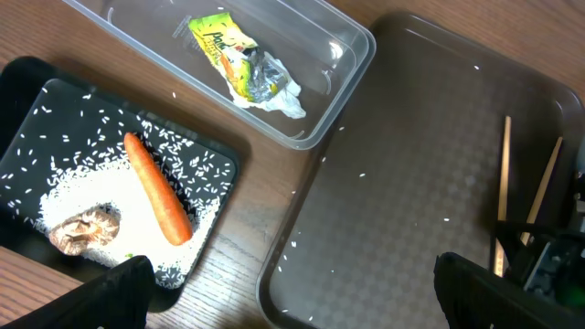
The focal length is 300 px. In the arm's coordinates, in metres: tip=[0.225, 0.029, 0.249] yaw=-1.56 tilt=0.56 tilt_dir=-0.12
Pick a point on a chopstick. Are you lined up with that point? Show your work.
Chopstick: at (545, 179)
Where the gripper would land: (276, 215)
Offset right in the image ≈ 0.334 m
Offset up in the image ≈ 0.044 m
Image right, in the arm's axes = (cos(yaw), sin(yaw)) = (cos(-1.56), sin(-1.56)) = (0.011, -1.000)
Image up, in the arm's axes = (-sin(yaw), cos(yaw)) = (1.000, 0.011)
Move = offset right × image right + offset up × image up = 0.334 × (0.011, -1.000) + 0.044 × (1.000, 0.011) = (0.048, -0.334) m
Goal = tip + move = (0.225, 0.029) + (0.048, -0.334) = (0.273, -0.305) m
Length of the move = √(0.048² + (-0.334)²) = 0.337 m
Lined up (within 0.02 m)? 0.337 ≥ 0.02, so no
